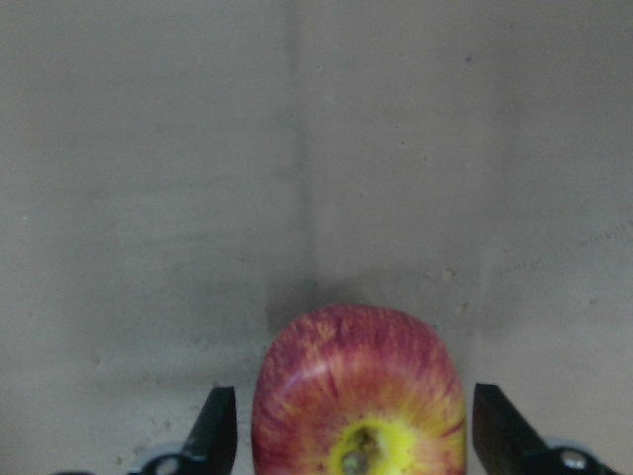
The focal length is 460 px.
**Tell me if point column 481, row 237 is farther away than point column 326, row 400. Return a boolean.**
True

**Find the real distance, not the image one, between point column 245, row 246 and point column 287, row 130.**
Approximately 1.8 in.

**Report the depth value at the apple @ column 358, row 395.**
I'd estimate 4.7 in.

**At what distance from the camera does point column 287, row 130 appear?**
The camera is 6.6 in from point column 287, row 130.

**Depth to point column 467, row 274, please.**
Point column 467, row 274 sits about 6.8 in away.

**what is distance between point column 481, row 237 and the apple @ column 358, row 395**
The distance is about 3.3 in.

